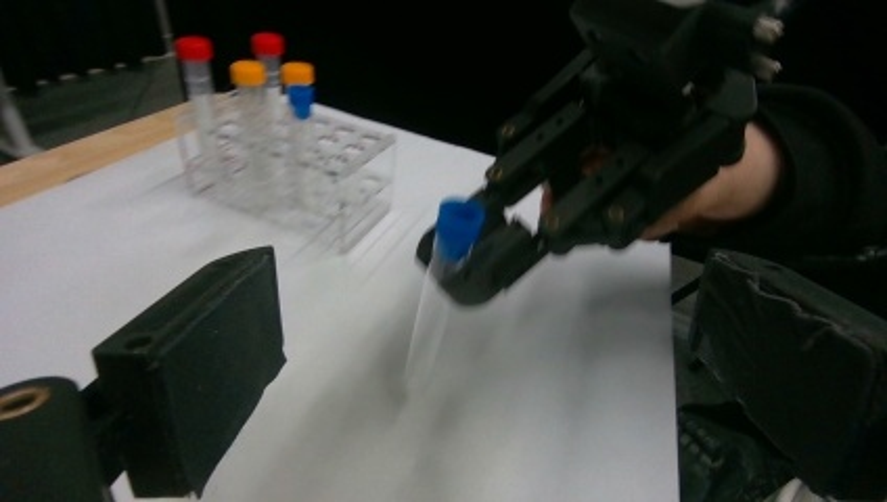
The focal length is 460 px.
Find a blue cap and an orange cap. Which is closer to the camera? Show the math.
Blue cap: pixel (461, 214), depth ≈ 17.1 cm
Orange cap: pixel (247, 70), depth ≈ 31.2 cm
Compare the depths: 17.1 < 31.2
Closer: blue cap
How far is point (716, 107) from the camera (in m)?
0.162
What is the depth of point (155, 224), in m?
0.354
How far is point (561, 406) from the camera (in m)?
0.274
